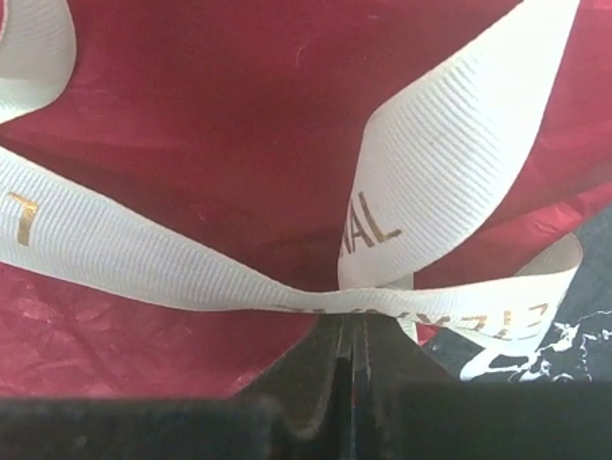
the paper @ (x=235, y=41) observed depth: 118 mm
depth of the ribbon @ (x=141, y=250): 131 mm
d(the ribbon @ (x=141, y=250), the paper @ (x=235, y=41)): 49 mm
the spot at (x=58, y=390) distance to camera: 155 mm
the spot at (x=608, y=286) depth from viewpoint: 150 mm
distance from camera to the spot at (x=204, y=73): 121 mm
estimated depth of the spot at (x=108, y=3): 114 mm
